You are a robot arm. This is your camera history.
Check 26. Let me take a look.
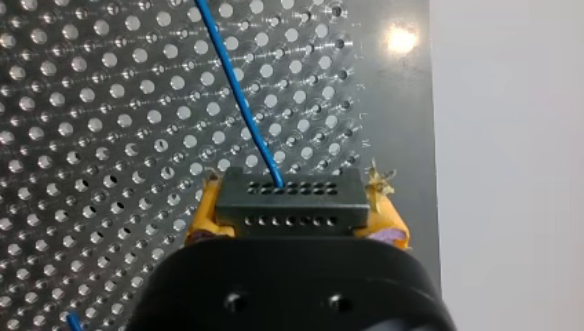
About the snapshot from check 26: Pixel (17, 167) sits 0.290 m from the camera.
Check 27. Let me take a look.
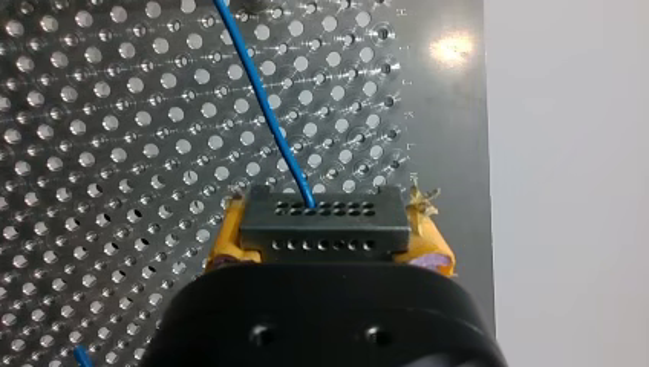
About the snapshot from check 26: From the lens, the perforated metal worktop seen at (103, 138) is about 0.288 m away.
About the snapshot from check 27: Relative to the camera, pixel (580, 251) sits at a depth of 0.366 m.
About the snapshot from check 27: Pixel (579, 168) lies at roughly 0.348 m from the camera.
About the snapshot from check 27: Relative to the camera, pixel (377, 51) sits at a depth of 0.300 m.
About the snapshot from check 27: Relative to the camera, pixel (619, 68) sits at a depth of 0.329 m.
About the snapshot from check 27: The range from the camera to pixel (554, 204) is 0.353 m.
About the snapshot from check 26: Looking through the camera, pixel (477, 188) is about 0.352 m away.
